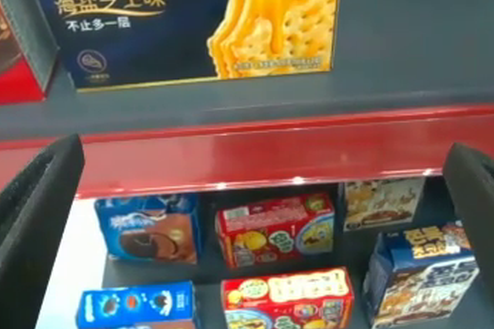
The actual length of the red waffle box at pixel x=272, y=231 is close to 0.140 m.
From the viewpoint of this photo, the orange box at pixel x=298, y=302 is 0.511 m away.
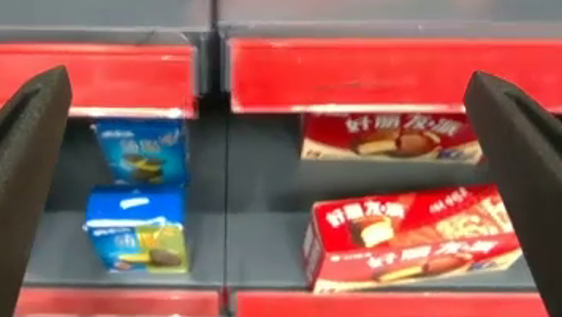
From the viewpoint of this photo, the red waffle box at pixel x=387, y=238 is 0.517 m away.
